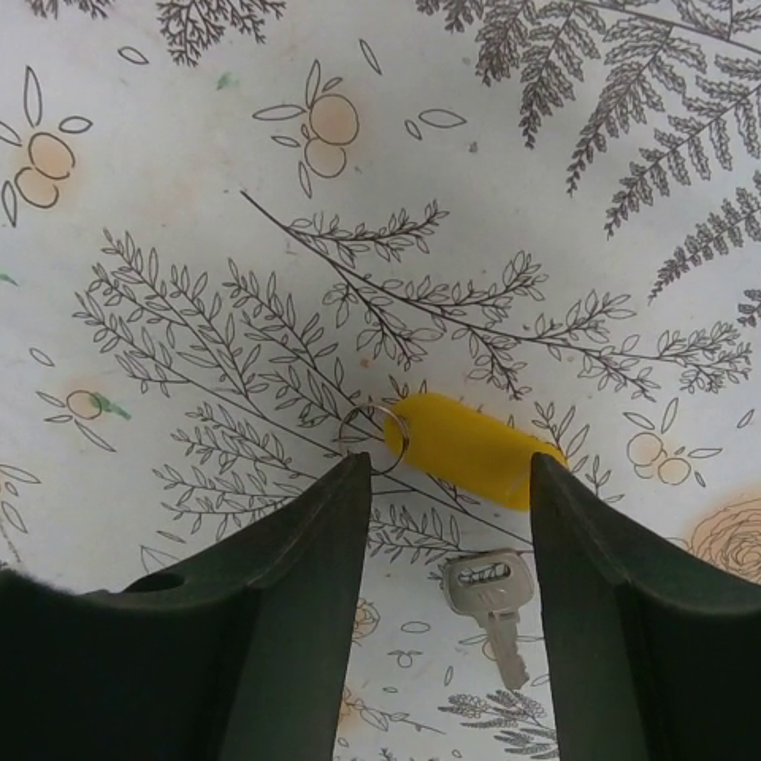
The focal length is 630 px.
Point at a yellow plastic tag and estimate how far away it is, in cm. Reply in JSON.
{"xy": [458, 444], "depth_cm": 15.4}
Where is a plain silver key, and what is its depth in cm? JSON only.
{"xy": [490, 585], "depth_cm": 17.5}
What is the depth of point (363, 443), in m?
0.157
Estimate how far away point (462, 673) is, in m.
0.190
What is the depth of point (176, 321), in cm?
14.5
